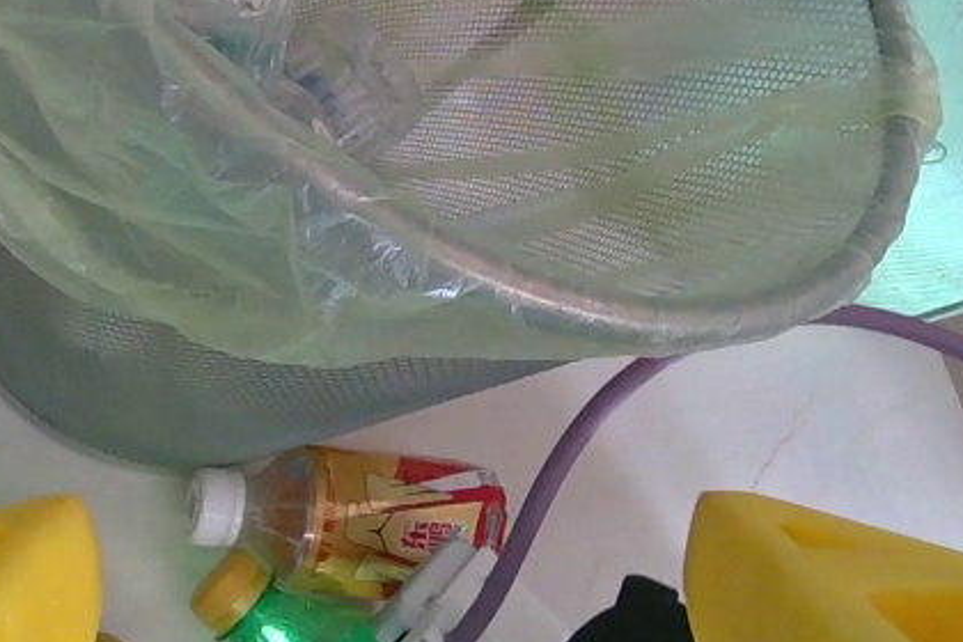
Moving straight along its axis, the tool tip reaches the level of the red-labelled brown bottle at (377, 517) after 7.9 inches.
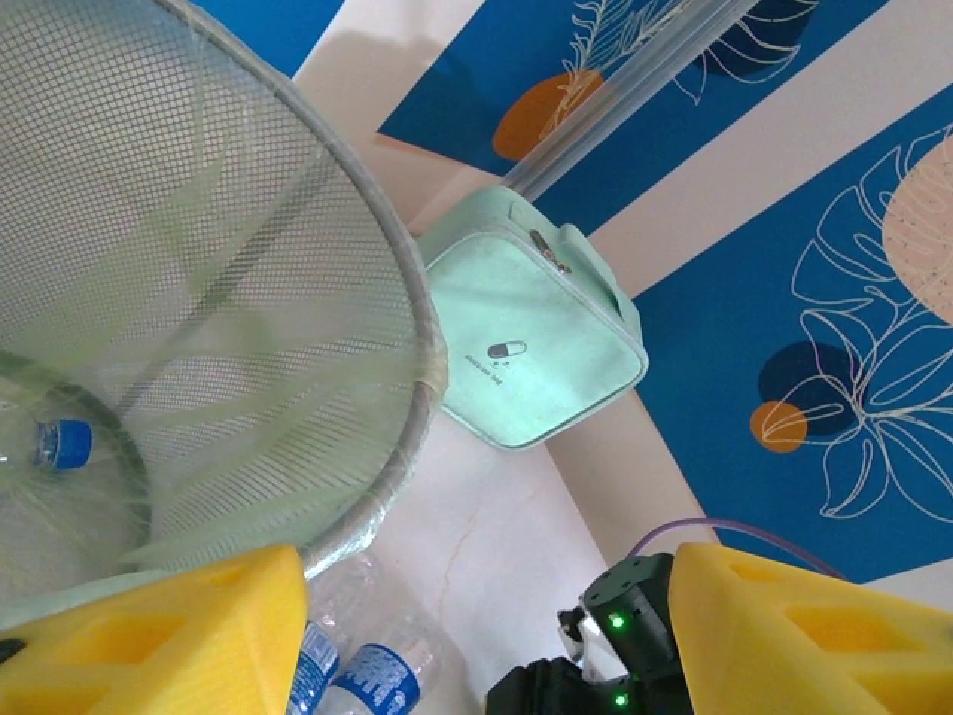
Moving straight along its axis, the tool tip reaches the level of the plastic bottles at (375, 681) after 7.5 inches.
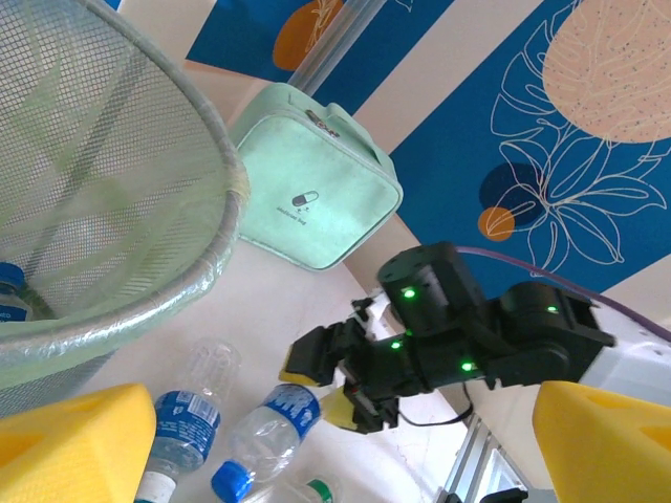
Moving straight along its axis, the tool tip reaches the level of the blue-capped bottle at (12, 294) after 9.4 inches.
